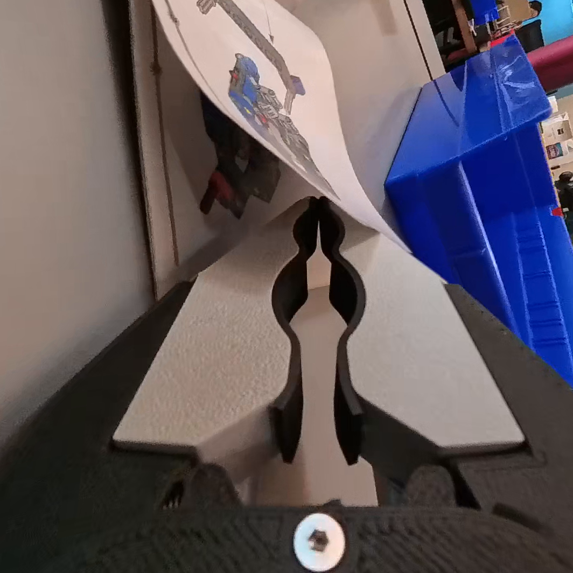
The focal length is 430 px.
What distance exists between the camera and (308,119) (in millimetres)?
149

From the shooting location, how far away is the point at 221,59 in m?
0.120

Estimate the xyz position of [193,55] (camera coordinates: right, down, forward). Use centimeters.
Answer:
(-2.4, -6.1, 10.9)

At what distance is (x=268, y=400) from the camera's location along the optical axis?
0.073m

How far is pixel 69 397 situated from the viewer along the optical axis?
0.075 meters

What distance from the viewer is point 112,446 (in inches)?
2.72

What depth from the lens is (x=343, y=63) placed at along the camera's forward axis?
0.256m

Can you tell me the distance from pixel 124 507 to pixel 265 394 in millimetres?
24

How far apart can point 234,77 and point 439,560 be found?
119mm

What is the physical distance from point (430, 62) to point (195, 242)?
56.4 centimetres

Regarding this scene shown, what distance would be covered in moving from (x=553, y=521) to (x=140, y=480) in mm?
54

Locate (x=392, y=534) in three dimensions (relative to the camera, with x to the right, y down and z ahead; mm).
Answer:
(13, 28, 53)

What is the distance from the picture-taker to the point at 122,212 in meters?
0.106

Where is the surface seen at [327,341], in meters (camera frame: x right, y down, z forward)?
(0.018, 0.021, 0.178)

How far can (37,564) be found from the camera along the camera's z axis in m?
0.057

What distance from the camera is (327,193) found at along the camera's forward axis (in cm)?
11.8
